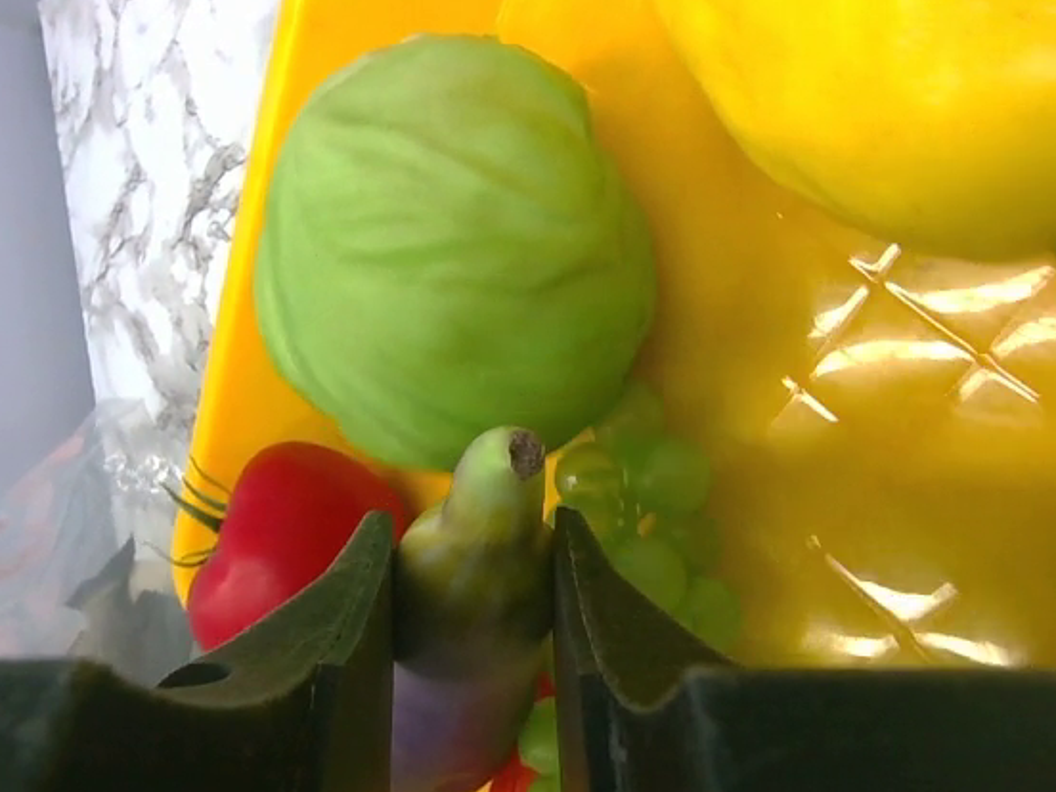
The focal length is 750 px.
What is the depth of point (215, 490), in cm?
27.4
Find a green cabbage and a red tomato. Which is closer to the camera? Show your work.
Green cabbage: at (458, 272), depth ≈ 13.4 cm
Red tomato: at (301, 498), depth ≈ 24.0 cm
Compare the depths: 13.4 < 24.0
Closer: green cabbage
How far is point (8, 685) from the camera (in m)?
0.03
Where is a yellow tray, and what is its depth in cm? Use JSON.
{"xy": [886, 542], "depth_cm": 15.6}
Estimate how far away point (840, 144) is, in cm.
10.5
